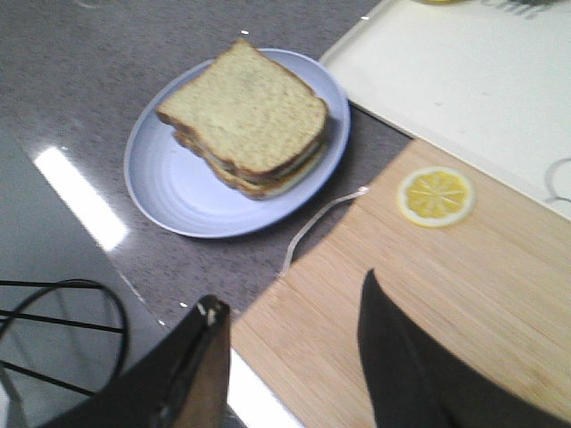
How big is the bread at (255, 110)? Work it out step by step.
True size ~ 11.2 cm
Endpoints: (208, 159), (291, 73)
Size in the image = sqrt((291 - 208)**2 + (159 - 73)**2) = 120 px
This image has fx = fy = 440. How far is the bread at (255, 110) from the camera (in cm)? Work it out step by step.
Distance from the camera = focal length * true size / size in the image = 440 * 11.2 / 120 = 41.1 cm
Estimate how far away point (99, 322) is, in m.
1.377
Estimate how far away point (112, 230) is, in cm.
44.6
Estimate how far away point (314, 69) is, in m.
0.445
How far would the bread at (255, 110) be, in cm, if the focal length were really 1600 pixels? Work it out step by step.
Distance from the camera = focal length * true size / size in the image = 1600 * 11.2 / 120 = 149.3 cm
